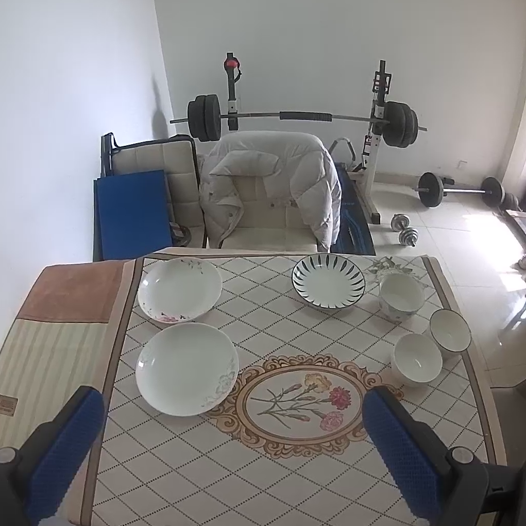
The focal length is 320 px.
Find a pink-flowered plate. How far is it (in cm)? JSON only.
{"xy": [179, 289], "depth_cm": 78.1}
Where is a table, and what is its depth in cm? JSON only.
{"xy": [281, 502], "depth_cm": 45.0}
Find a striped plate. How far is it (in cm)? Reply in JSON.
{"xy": [328, 279], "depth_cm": 76.4}
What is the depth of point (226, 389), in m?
0.579
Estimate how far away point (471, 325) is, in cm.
141.9
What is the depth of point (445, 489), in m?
0.062
